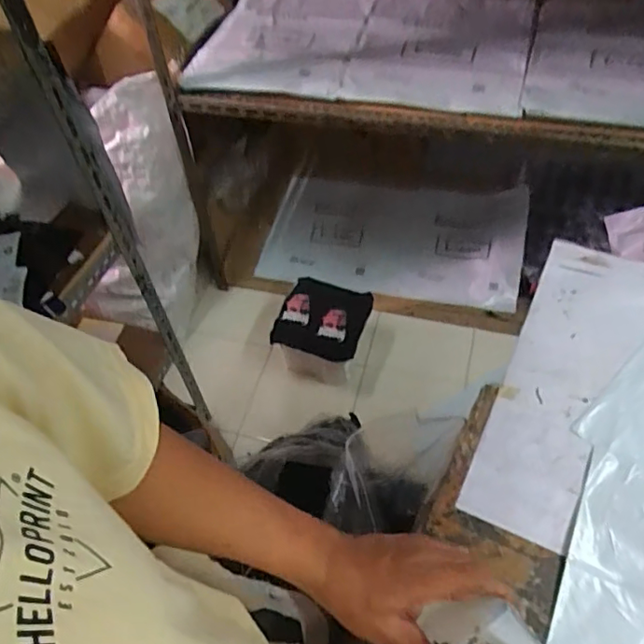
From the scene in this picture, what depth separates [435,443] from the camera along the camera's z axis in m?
0.871

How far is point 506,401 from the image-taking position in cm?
72.7

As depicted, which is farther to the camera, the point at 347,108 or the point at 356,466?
the point at 347,108

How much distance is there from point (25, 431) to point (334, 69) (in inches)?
56.01

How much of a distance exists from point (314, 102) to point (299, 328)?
617 mm

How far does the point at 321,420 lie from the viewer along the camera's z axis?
1629 mm

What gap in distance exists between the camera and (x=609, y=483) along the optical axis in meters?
0.653

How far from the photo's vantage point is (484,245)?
6.414 feet

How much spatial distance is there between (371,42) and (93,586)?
1603mm

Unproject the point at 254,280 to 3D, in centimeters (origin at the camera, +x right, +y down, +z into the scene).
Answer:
(-23.3, -14.3, 194.5)

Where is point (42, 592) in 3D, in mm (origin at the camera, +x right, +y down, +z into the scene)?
(-106, 102, 213)

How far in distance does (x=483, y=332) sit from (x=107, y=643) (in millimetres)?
1692

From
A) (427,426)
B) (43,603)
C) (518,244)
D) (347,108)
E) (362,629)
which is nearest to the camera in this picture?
(43,603)

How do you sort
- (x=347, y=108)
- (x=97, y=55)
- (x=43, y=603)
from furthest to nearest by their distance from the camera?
(x=97, y=55) → (x=347, y=108) → (x=43, y=603)

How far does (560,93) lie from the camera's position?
1419 millimetres

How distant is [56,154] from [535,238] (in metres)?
1.589

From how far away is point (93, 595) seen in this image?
22.9cm

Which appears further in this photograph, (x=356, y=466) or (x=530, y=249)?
(x=530, y=249)

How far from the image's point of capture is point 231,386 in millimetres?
1883

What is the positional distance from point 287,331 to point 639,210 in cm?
123.4

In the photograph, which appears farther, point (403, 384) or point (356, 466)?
point (403, 384)

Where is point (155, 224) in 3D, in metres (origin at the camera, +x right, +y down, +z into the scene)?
(-0.465, -0.272, 1.579)

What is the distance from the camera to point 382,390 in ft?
5.582
